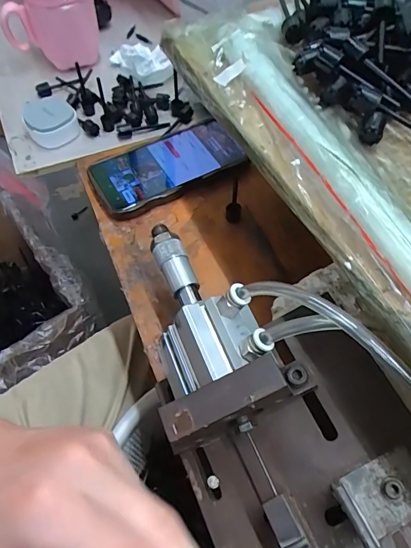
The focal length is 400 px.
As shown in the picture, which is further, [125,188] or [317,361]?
[125,188]

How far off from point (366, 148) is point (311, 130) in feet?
0.13

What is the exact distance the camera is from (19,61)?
0.54m

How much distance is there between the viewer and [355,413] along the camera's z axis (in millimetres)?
261

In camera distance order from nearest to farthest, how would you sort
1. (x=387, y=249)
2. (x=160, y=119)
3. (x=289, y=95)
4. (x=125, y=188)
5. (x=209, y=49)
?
(x=387, y=249)
(x=289, y=95)
(x=209, y=49)
(x=125, y=188)
(x=160, y=119)

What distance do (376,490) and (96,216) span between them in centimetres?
33.0

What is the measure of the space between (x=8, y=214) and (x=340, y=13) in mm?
683

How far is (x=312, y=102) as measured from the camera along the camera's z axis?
0.891 feet

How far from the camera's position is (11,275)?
866 millimetres

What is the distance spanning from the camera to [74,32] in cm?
51.5

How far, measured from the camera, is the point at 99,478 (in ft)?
0.54

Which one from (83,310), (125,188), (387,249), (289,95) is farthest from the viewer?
(83,310)

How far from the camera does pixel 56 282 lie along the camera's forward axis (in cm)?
68.5

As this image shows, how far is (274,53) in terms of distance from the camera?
297mm

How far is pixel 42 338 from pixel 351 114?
1.727ft

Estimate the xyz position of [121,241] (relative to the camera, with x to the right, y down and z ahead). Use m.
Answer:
(-0.081, -0.031, 0.386)

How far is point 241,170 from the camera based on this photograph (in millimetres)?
416

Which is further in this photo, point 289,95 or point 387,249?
point 289,95

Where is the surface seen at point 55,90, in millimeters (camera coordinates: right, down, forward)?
(-185, -227, 490)

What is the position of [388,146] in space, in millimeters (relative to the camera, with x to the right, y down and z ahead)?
(120, -84, 260)

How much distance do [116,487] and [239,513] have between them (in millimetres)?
124

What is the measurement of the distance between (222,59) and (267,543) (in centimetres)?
33.1

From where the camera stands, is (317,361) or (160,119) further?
(160,119)
